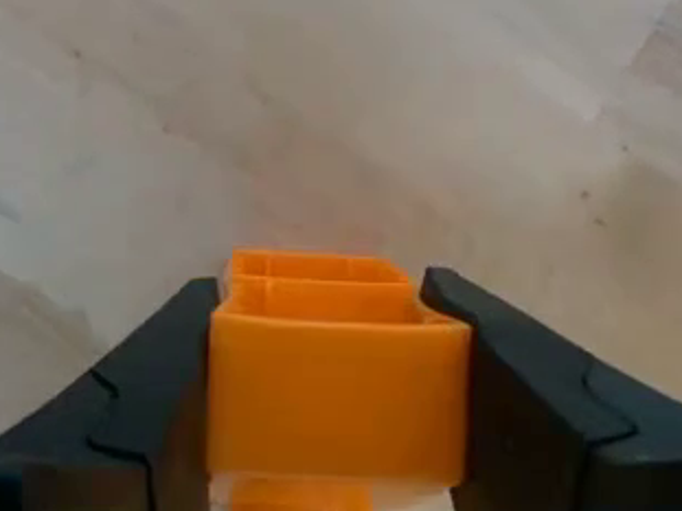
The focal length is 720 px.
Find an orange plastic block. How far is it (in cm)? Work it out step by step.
Pixel: (332, 393)
Opposite edges: (209, 419), (468, 425)
Apparent span = sqrt((468 - 209)^2 + (425 - 419)^2) = 259 px
Physical span ≈ 3.0 cm
Depth = focal length * physical span / apparent span = 720 * 3.0 / 259 = 8.3 cm
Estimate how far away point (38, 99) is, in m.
0.142
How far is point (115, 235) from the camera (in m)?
0.144
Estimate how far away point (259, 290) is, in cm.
10.1
